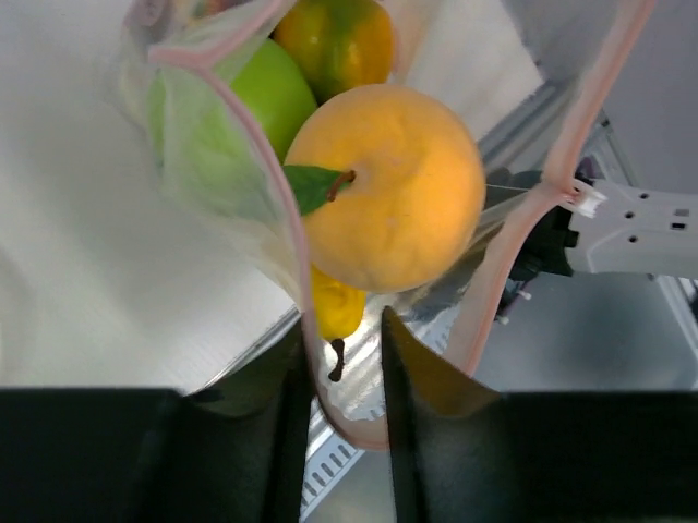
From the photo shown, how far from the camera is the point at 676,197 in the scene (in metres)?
0.291

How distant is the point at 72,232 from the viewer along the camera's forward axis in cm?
31.6

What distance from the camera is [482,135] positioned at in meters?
0.488

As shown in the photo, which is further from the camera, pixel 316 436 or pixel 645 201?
pixel 316 436

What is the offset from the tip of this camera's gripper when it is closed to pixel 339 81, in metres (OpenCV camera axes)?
(-0.003, -0.099, 0.050)

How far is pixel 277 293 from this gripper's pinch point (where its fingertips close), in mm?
241

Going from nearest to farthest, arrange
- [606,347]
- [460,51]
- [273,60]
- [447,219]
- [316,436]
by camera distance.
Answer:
[447,219], [273,60], [316,436], [460,51], [606,347]

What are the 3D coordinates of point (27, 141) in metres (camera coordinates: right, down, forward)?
(-0.231, -0.081, 0.305)

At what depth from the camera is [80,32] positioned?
0.320 m

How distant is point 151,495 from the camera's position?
3.5 cm

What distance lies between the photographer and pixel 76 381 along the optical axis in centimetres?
31.5

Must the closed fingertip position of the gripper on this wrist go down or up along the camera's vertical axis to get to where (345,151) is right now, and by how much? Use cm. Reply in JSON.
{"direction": "up", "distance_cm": 5.0}

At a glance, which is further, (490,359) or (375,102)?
(490,359)

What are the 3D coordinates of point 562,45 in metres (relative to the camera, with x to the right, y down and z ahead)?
(0.276, -0.274, 0.555)

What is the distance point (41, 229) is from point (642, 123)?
685mm

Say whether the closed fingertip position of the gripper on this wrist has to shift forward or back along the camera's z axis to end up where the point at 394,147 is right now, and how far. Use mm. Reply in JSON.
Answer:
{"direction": "back", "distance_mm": 22}

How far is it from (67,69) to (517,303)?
49.2 cm

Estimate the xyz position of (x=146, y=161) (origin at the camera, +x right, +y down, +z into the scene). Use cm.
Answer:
(-16.2, -7.4, 33.7)

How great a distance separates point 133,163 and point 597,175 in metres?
0.563

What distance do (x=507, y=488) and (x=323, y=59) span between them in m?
0.196

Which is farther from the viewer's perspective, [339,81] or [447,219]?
[339,81]

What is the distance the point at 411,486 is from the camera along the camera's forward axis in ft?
0.234

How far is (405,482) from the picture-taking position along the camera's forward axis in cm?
7.9

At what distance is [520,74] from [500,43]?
4.6 cm

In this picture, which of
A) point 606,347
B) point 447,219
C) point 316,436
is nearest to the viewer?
point 447,219

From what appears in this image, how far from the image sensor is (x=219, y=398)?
0.240 ft

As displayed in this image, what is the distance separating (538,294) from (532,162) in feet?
0.531
